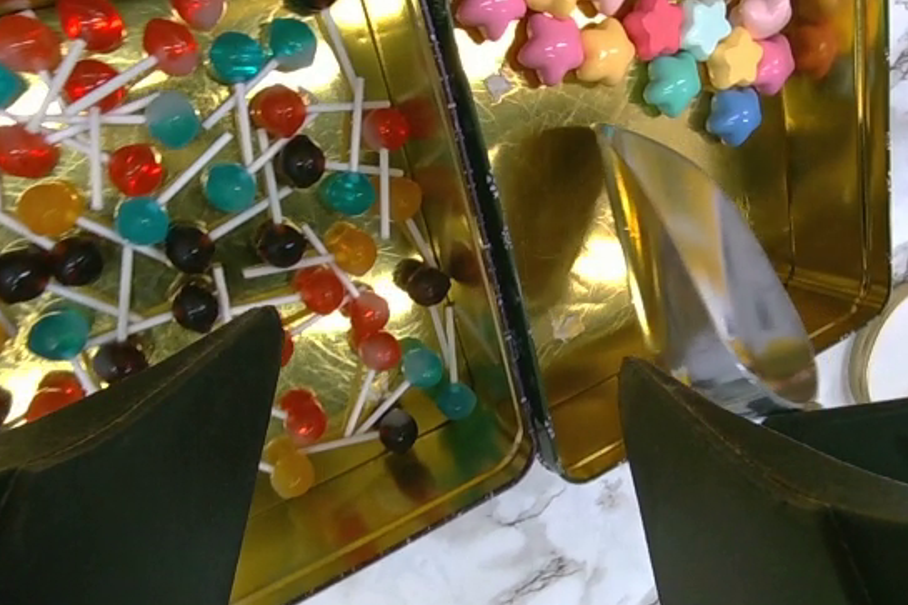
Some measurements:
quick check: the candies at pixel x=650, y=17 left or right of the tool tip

My answer: right.

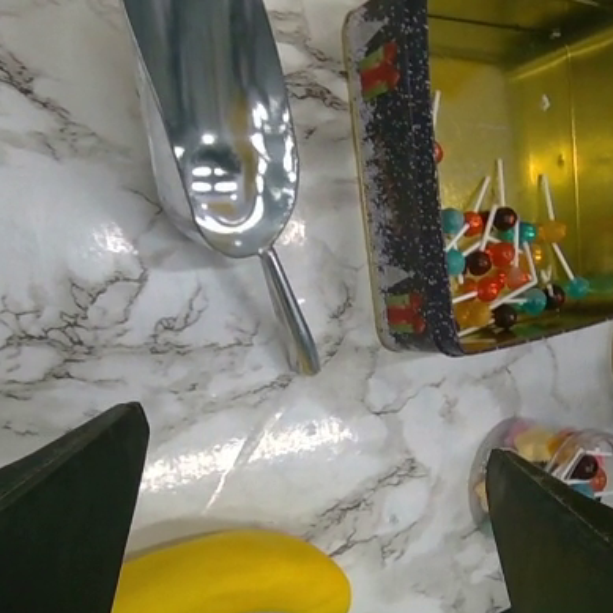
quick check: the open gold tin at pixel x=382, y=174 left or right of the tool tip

My answer: right.

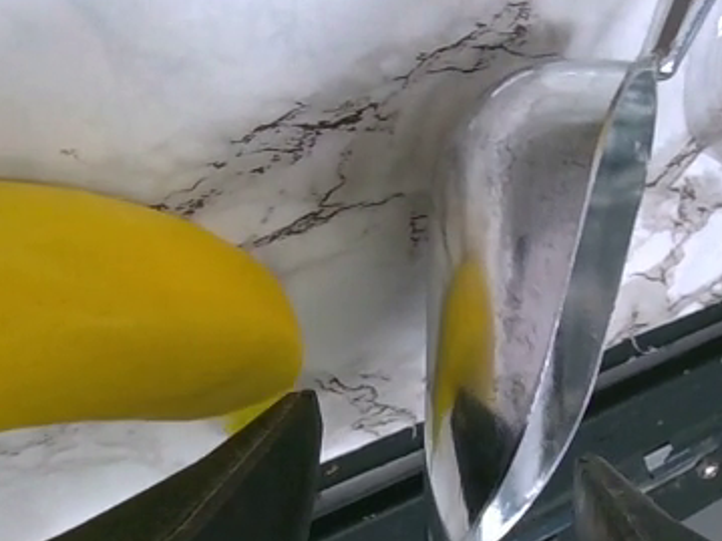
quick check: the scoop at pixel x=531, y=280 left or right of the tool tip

My answer: right.

